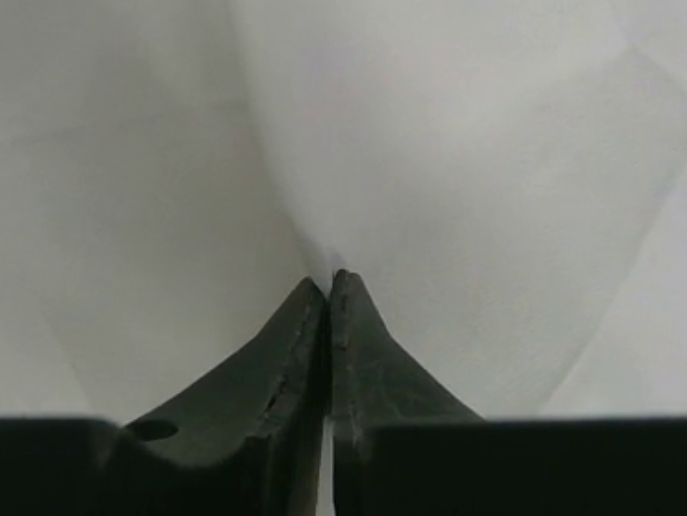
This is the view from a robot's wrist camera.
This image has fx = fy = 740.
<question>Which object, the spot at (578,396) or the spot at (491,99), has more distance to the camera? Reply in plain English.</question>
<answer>I think the spot at (578,396).</answer>
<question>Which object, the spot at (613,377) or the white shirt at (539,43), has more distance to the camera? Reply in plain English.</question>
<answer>I think the spot at (613,377).</answer>
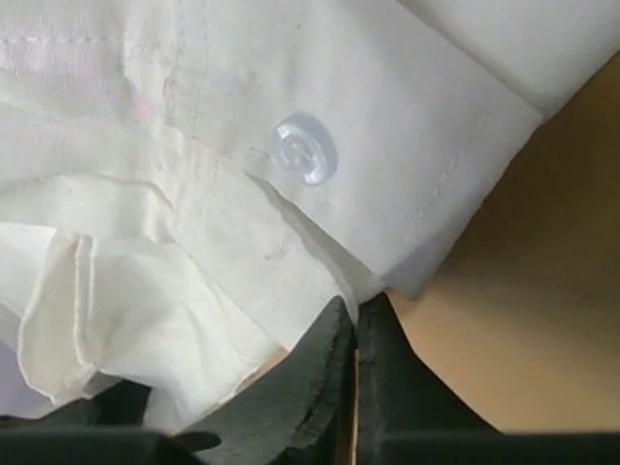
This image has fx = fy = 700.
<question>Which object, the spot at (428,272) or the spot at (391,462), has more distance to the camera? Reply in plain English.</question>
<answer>I think the spot at (428,272).</answer>
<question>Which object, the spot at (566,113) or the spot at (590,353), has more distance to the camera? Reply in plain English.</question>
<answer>I think the spot at (590,353).</answer>
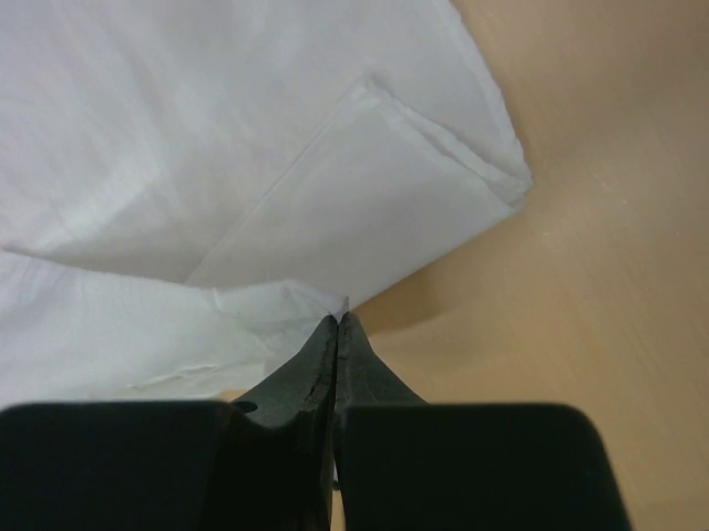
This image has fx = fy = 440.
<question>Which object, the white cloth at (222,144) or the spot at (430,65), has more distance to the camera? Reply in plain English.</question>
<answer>I think the white cloth at (222,144).</answer>
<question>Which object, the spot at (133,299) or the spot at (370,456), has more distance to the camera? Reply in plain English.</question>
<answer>I think the spot at (133,299).</answer>
